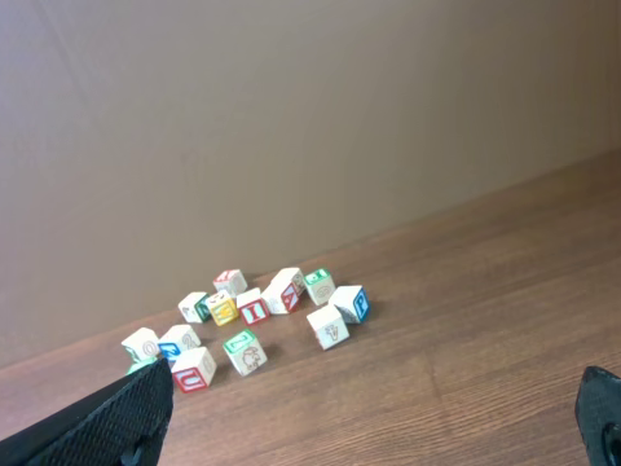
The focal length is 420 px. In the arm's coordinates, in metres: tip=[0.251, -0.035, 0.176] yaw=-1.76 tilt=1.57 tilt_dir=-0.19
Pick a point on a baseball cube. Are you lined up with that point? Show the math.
Baseball cube: at (242, 347)
Going straight down, the gripper lands: below the image
Offset right in the image ~ -0.193 m
Offset up in the image ~ 0.269 m
Image right, in the arm's axes = (cos(yaw), sin(yaw)) = (cos(-1.76), sin(-1.76)) = (-0.188, -0.982)
Image up, in the arm's axes = (-sin(yaw), cos(yaw)) = (0.982, -0.188)
Move = offset right * image right + offset up * image up = -0.193 * (-0.188, -0.982) + 0.269 * (0.982, -0.188) = (0.300, 0.139) m
New position = tip + move = (0.251, -0.035) + (0.300, 0.139) = (0.551, 0.104) m
Length of the move = sqrt(0.300**2 + 0.139**2) = 0.331 m
Lined up (within 0.02 m)? 0.331 >= 0.02, so no
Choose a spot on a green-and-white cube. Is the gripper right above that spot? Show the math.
Green-and-white cube: at (320, 285)
Going straight down, the gripper lands: below the image
Offset right in the image ~ -0.121 m
Offset up in the image ~ 0.360 m
Image right, in the arm's axes = (cos(yaw), sin(yaw)) = (cos(-1.76), sin(-1.76)) = (-0.188, -0.982)
Image up, in the arm's axes = (-sin(yaw), cos(yaw)) = (0.982, -0.188)
Move = offset right * image right + offset up * image up = -0.121 * (-0.188, -0.982) + 0.360 * (0.982, -0.188) = (0.376, 0.051) m
New position = tip + move = (0.251, -0.035) + (0.376, 0.051) = (0.627, 0.016) m
Length of the move = sqrt(0.376**2 + 0.051**2) = 0.379 m
Lined up (within 0.02 m)? 0.379 >= 0.02, so no
